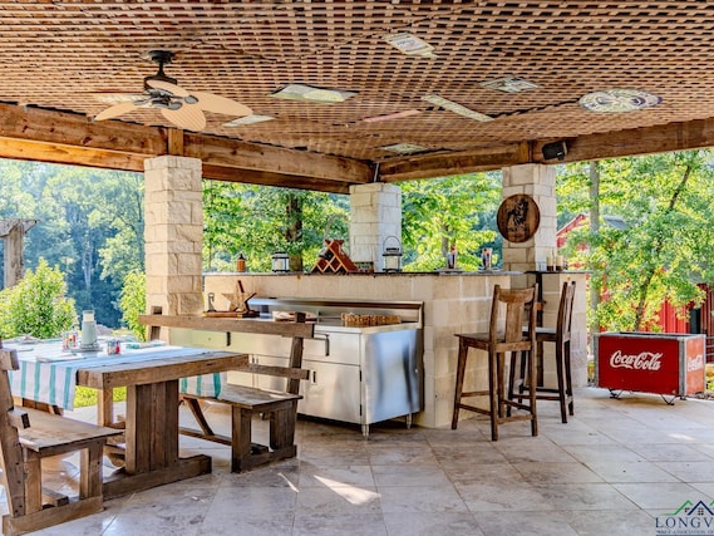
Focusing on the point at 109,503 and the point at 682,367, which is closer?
the point at 109,503

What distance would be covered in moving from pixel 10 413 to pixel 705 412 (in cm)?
542

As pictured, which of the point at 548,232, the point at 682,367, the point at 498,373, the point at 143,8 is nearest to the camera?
the point at 143,8

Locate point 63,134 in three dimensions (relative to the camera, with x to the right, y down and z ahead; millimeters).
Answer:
(-2484, -1125, 5553)

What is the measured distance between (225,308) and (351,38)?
146 inches

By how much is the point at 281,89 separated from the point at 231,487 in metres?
2.78

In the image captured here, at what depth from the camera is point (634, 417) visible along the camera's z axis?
5.61 m

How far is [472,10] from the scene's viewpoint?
11.0 feet

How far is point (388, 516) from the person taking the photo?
130 inches

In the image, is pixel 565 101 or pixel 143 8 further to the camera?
pixel 565 101

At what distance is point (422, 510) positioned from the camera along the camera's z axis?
338cm

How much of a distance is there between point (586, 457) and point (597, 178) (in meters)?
6.68

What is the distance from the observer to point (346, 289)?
5.80m

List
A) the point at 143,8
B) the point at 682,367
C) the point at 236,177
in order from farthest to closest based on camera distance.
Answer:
the point at 236,177 → the point at 682,367 → the point at 143,8

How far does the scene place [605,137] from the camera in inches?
261

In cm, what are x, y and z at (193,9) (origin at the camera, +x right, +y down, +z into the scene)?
(-82, -129, 330)

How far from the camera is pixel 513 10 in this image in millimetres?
3351

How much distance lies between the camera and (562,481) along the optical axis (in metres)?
3.88

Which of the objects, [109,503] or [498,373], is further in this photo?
[498,373]

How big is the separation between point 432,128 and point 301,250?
5.45m

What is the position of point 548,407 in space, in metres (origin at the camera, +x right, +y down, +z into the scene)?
(1.75, 1.27, 6.07)

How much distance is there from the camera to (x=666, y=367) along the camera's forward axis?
6.16 m

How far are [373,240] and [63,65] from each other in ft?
16.0
